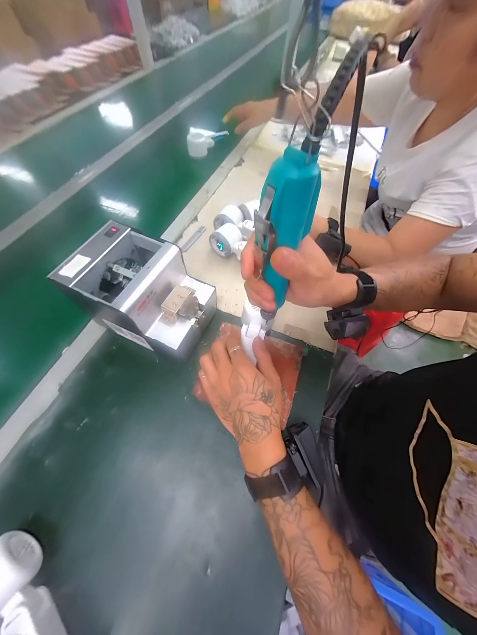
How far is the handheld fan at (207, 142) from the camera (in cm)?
68.6
